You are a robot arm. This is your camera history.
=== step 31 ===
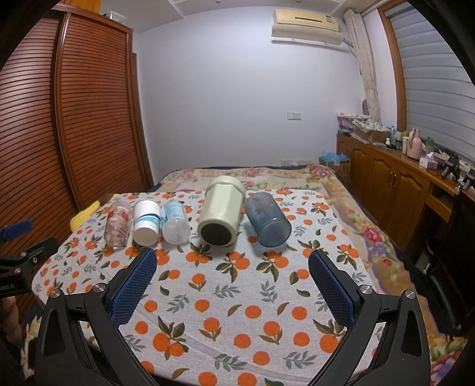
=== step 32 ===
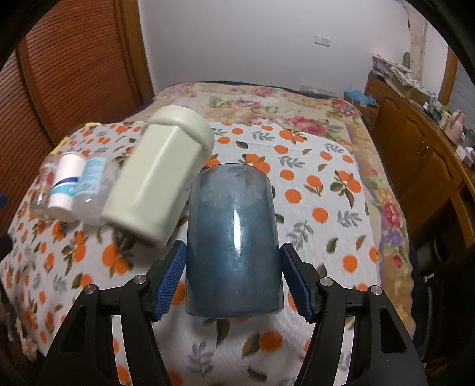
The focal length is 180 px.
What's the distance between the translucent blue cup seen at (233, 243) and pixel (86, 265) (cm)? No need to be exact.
About 19 centimeters, straight-line.
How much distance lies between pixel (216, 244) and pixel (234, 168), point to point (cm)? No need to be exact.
About 5 centimeters apart.
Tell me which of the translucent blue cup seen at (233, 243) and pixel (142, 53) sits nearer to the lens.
The translucent blue cup seen at (233, 243) is in front.
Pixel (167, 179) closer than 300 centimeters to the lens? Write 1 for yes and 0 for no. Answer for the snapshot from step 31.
1
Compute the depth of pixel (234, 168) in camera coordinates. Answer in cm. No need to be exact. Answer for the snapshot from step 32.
I'd say 13 centimeters.
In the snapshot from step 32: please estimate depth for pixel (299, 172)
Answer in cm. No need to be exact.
23 centimeters, roughly.
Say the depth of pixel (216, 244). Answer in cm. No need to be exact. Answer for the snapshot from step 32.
It's roughly 10 centimeters from the lens.
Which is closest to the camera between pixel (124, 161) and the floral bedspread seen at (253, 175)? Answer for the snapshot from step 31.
That would be pixel (124, 161).
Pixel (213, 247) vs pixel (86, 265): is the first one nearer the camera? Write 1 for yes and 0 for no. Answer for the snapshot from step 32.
1
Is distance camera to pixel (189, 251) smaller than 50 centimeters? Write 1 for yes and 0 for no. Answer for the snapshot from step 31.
1
